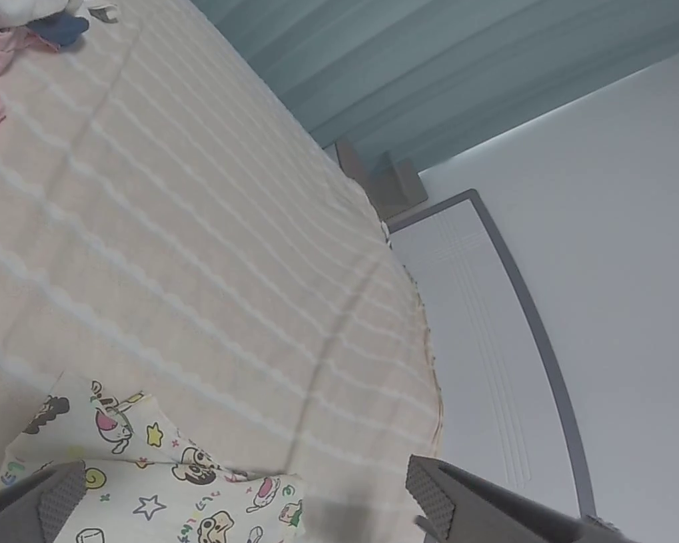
Of the two, point column 324, row 224 and point column 187, row 369, which one is farther back?

point column 324, row 224

Of the two, point column 562, row 272 and point column 342, row 505, which one is farther back?

point column 562, row 272

Of the two, point column 464, row 230 and point column 304, row 6, which one is farther back?

point column 464, row 230

Straight-line distance, point column 341, row 2 to point column 342, row 505, in cm?

153.0

